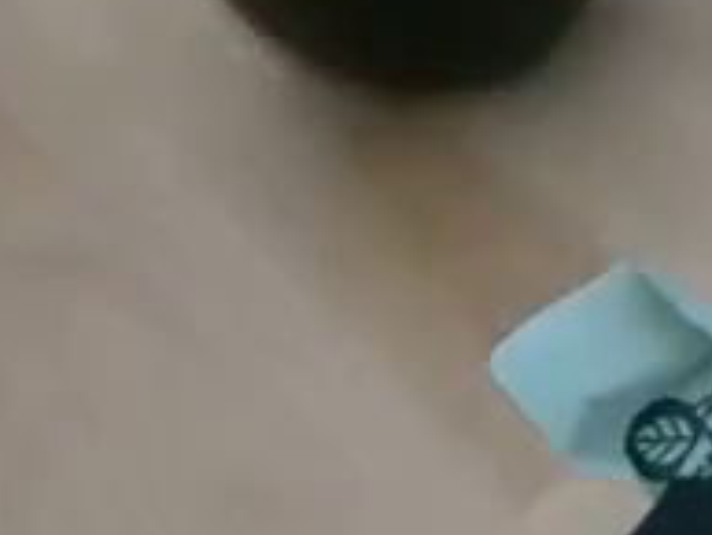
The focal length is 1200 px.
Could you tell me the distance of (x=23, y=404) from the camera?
26.6 centimetres

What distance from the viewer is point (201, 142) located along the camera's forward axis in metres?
0.31

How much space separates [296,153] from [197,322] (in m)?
0.05

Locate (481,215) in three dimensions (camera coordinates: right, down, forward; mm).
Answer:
(27, -11, 254)

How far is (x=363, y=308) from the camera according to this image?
0.25 meters

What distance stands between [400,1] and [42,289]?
0.356 ft

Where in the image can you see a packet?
[665, 396]

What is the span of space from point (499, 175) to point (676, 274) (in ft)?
0.17

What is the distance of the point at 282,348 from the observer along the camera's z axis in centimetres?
24.9

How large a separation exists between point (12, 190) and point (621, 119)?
0.513ft

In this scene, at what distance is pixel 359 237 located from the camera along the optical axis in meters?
0.26

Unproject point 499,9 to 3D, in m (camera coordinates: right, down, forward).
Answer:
(0.030, -0.053, 0.245)

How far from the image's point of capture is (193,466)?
236 millimetres

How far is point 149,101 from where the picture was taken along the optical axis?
329mm

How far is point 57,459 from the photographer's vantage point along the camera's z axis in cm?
25.1
